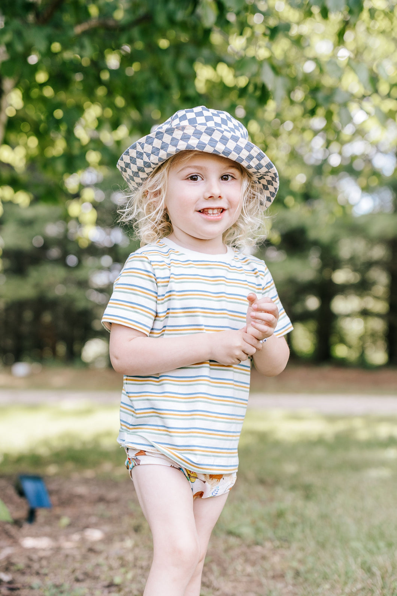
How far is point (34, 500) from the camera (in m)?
3.430
